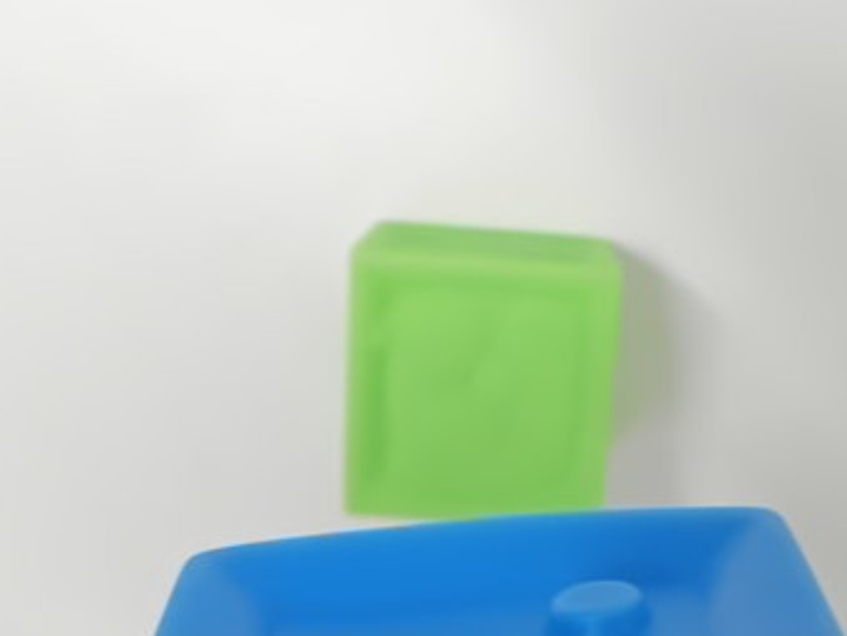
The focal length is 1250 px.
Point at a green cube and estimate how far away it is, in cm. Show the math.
Pixel: (485, 334)
Edge pixels: (352, 368), (612, 376)
Apparent span = √((612 − 352)² + (376 − 368)²) = 260 px
True span ≈ 5.2 cm
Distance = focal length × true span ÷ apparent span = 1250 × 5.2 ÷ 260 = 25.0 cm
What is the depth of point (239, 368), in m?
0.301
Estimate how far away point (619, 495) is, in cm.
30.9
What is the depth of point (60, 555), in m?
0.314
